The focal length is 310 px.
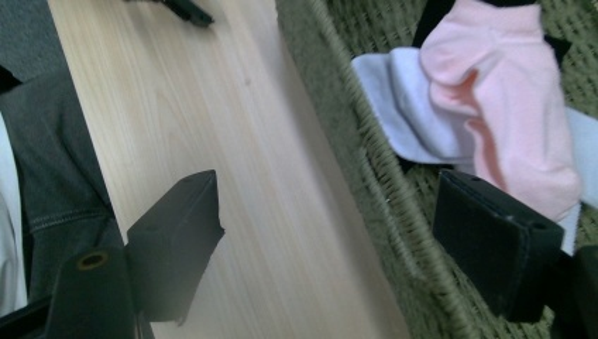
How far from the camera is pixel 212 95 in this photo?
27.5cm

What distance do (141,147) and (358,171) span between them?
194 mm

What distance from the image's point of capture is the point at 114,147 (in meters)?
0.273

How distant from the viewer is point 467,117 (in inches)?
8.43

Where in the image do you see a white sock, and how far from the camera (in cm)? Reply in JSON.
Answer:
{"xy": [415, 112], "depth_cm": 22.1}

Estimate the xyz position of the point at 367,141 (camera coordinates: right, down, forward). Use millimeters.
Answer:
(34, -13, 153)

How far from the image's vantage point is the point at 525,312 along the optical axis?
0.067 meters

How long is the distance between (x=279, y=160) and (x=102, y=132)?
0.164 meters

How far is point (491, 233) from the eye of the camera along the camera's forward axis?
7.2 centimetres

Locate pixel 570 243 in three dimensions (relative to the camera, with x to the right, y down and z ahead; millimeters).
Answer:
(205, 56, 229)

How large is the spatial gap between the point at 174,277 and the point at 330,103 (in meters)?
0.153

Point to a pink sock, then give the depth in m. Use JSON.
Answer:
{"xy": [505, 106], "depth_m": 0.210}

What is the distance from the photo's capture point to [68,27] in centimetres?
29.2

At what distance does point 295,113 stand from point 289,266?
0.423 feet

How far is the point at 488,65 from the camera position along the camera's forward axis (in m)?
0.220

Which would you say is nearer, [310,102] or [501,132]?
[501,132]

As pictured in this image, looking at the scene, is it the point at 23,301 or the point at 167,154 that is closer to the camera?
the point at 167,154

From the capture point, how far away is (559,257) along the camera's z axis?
0.064m

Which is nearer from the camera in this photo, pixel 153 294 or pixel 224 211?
pixel 153 294
